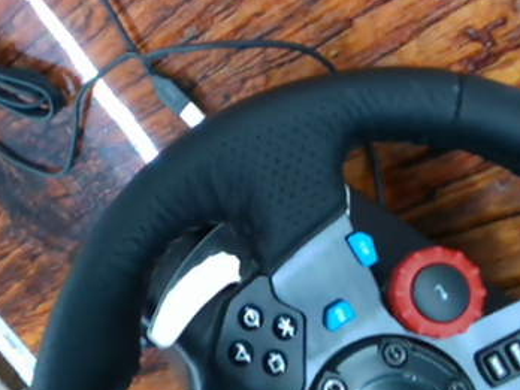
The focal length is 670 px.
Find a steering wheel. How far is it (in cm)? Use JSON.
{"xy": [247, 174], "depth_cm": 25.3}
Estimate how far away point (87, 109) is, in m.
0.45
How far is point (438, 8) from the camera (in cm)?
33.3
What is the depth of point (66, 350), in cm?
24.1
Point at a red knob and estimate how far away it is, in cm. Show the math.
Location: (437, 290)
Edges: (390, 280), (483, 304)
Apparent size = √((483 − 390)² + (304 − 280)²) = 96 px
Real size ≈ 3.6 cm
Depth = focal length × real size ÷ apparent size = 670 × 3.6 ÷ 96 = 25.1 cm
